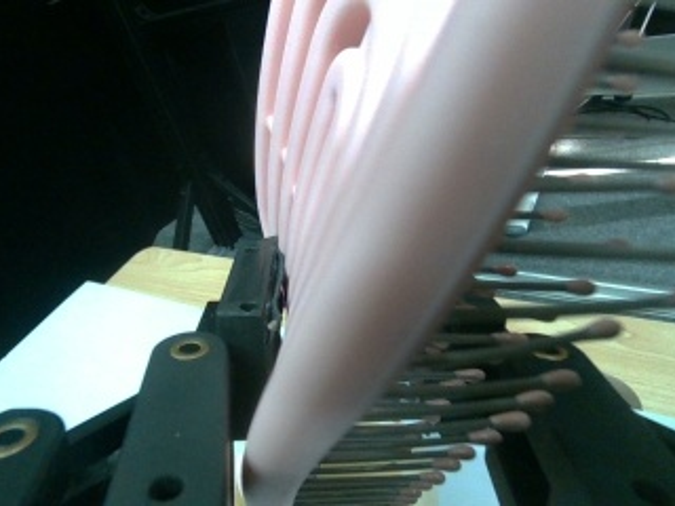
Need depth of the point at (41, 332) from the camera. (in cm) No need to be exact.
Its depth is about 49 centimetres.

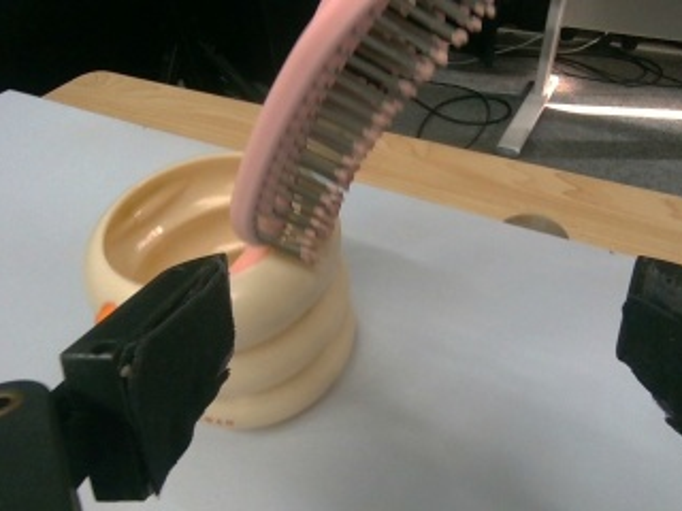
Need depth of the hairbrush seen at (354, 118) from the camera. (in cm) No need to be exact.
Its depth is about 12 centimetres.

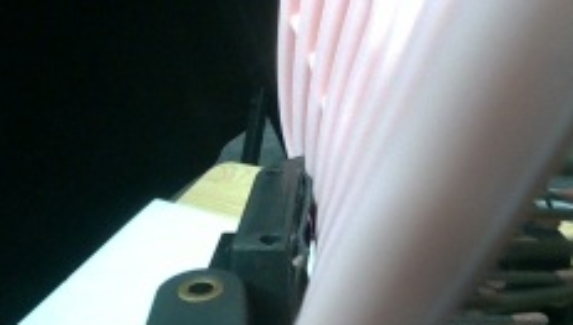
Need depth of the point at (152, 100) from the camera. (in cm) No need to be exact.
Its depth is about 131 centimetres.

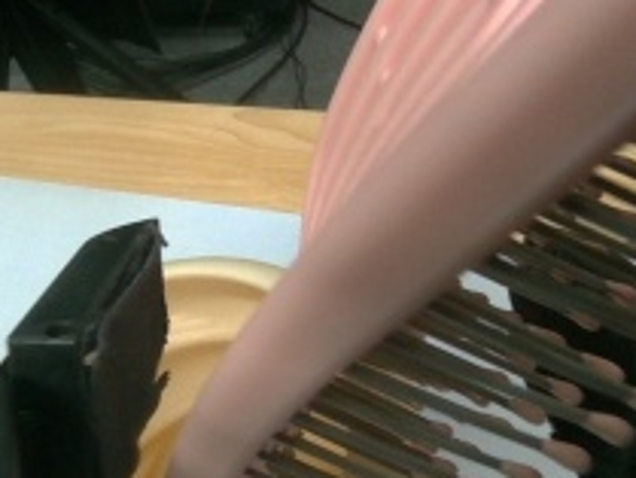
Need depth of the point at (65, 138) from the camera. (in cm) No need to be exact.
Its depth is about 41 centimetres.

